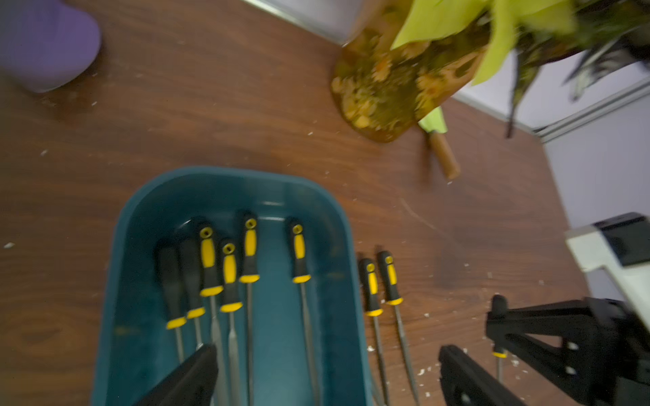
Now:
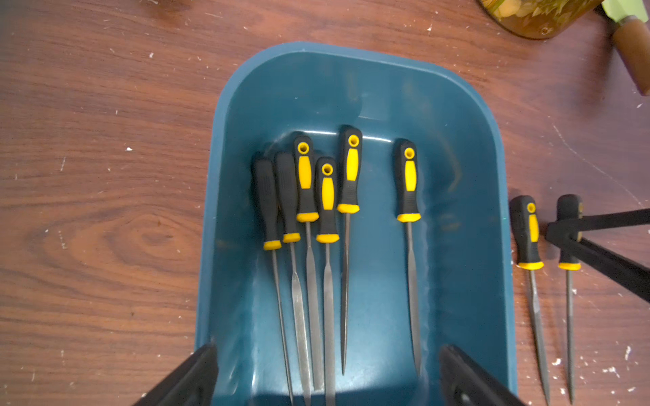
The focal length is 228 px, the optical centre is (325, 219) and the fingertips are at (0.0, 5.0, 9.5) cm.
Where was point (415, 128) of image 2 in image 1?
[300, 209]
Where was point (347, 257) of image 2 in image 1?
[251, 321]
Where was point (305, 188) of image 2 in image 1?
[208, 267]
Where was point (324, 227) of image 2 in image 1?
[227, 298]
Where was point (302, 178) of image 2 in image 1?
[205, 258]
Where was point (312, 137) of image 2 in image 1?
[215, 221]
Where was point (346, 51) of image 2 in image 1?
[237, 171]
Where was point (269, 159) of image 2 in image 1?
[173, 245]
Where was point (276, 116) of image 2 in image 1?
[179, 209]
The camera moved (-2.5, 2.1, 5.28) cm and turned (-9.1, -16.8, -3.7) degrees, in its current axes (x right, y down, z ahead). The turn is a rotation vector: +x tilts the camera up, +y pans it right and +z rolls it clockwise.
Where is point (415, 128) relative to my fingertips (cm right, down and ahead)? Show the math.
Same point in image 1: (300, 209)
Lens distortion: small
With the camera's turn undone = (300, 209) rotated by (9.1, 16.8, 3.7) degrees = (370, 172)
Parallax in x = 370 - 415 = -45 px
Pixels from centre = 370 - 325 = 45 px
Depth = (focal length * move right - pixels from centre * move ahead) / parallax = (228 * (-2.5) - 45 * 5.28) / (-45) = (-570 - 237.6) / (-45) = -807.6 / (-45) = 17.9 cm
Right of the camera: about 7.1 cm
Down from the camera: about -6.8 cm
Offset = (right, down, depth) - fingertips = (7.1, -6.8, 17.9) - (0.0, 5.0, 9.5) = (7.1, -11.8, 8.4) cm
If I closed now, would that point be between the fingertips? no
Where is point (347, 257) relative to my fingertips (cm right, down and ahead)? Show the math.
Same point in image 1: (251, 321)
Lens distortion: small
With the camera's turn undone = (251, 321) rotated by (9.1, 16.8, 3.7) degrees = (318, 274)
Parallax in x = 318 - 347 = -29 px
Pixels from centre = 318 - 325 = -7 px
Depth = (focal length * move right - pixels from centre * move ahead) / parallax = (228 * (-2.5) - (-7) * 5.28) / (-29) = (-570 - (-36.96)) / (-29) = -533.04 / (-29) = 18.4 cm
Right of the camera: about 1.8 cm
Down from the camera: about 2.9 cm
Offset = (right, down, depth) - fingertips = (1.8, 2.9, 18.4) - (0.0, 5.0, 9.5) = (1.8, -2.1, 8.9) cm
If I closed now, would that point be between the fingertips? no
